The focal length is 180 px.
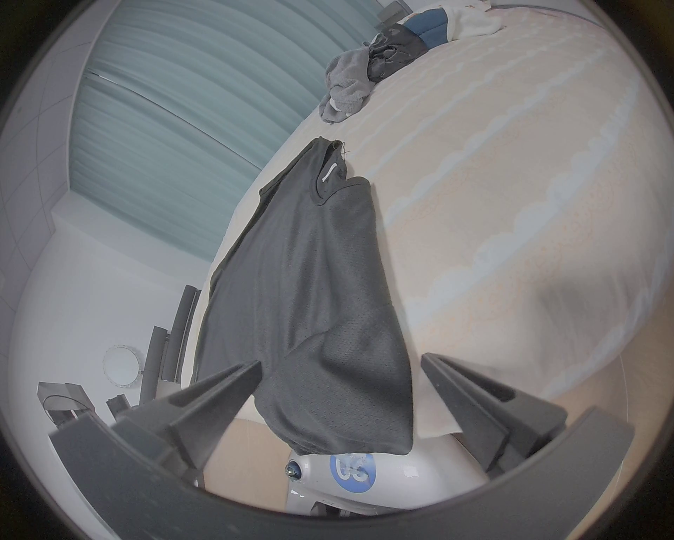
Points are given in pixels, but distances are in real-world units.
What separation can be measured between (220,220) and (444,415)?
7.958 feet

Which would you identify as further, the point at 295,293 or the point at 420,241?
the point at 295,293

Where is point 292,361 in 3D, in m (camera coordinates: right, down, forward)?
(-0.035, 0.073, 0.135)

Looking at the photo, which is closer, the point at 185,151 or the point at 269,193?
the point at 269,193

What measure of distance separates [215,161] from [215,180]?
0.674ft

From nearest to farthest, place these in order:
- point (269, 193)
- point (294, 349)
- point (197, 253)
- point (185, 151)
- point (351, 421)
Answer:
point (351, 421)
point (294, 349)
point (269, 193)
point (185, 151)
point (197, 253)

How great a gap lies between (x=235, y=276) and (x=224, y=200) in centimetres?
182.8

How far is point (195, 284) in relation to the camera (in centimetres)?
202.9

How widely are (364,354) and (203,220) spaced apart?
2449 mm

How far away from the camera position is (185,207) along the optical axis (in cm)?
163.4

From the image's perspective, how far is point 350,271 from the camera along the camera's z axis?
0.14m

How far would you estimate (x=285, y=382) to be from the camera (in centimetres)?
13.2

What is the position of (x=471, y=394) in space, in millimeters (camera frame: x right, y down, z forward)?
(49, 45, 49)

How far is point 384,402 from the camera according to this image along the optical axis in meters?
0.08

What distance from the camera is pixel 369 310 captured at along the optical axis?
0.11 meters

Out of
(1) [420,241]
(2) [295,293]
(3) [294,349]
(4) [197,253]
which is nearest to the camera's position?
(1) [420,241]

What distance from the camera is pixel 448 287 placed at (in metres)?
0.09

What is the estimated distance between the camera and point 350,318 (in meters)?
0.12

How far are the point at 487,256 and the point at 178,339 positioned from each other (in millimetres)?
2512

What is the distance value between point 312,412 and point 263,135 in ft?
6.05

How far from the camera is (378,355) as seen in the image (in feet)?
0.31

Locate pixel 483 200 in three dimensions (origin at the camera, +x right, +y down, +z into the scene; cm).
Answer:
(8.9, -4.2, 8.7)

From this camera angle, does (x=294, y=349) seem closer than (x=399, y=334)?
No
